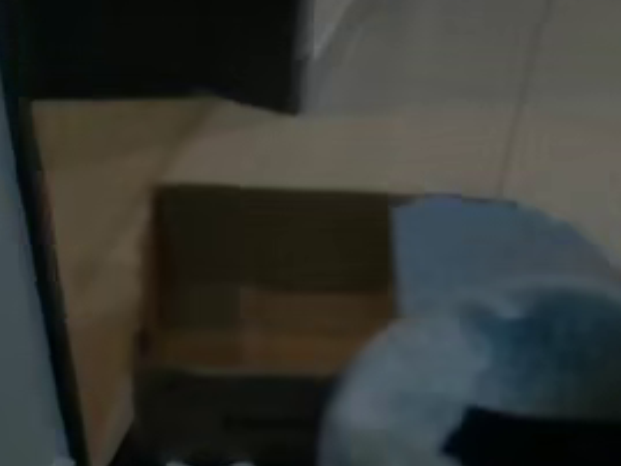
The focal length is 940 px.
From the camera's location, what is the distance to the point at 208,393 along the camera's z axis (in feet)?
3.04

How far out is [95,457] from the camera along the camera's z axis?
1108mm

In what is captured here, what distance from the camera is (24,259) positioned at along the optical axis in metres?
0.73

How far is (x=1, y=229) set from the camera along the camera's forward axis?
681 mm

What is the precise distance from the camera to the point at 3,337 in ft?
2.42

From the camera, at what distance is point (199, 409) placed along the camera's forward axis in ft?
3.14

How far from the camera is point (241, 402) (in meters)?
0.94

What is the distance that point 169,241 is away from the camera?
1238 mm
